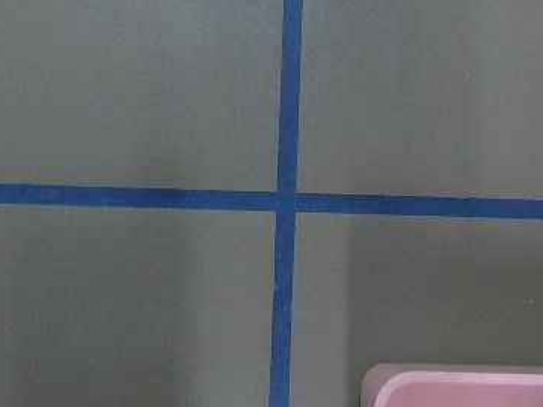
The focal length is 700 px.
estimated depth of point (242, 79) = 36 centimetres
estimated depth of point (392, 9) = 37 centimetres
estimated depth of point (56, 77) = 36 centimetres
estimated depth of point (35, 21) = 37 centimetres
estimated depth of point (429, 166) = 36 centimetres
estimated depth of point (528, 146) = 36 centimetres
